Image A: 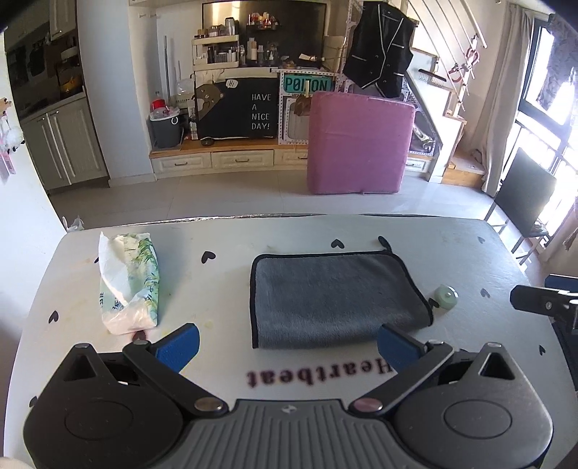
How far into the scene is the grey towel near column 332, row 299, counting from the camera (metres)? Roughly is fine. 0.5 m
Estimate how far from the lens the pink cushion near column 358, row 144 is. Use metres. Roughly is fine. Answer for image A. 1.7 m
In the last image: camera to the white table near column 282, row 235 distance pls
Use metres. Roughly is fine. 0.6 m
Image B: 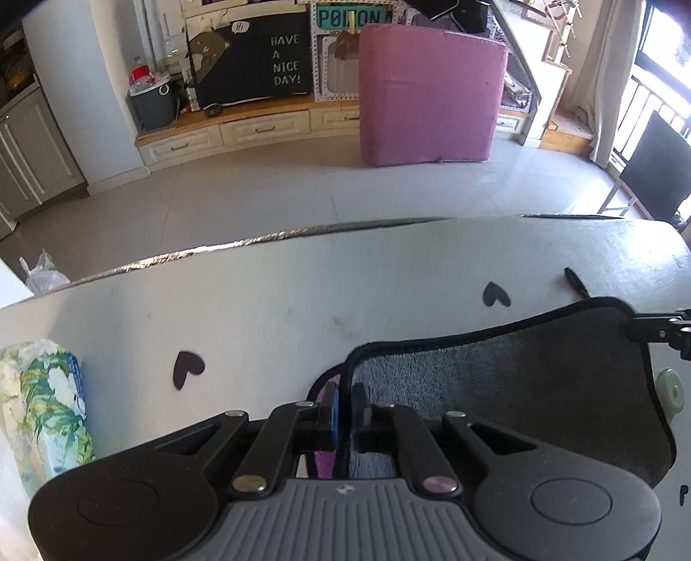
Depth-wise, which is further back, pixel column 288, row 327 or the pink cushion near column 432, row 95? The pink cushion near column 432, row 95
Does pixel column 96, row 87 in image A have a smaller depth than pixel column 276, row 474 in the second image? No
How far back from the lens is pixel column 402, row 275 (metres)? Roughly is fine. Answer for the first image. 0.5 m
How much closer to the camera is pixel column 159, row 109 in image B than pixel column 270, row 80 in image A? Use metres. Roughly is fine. 0.3 m
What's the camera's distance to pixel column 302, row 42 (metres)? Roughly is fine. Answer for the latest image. 1.2 m
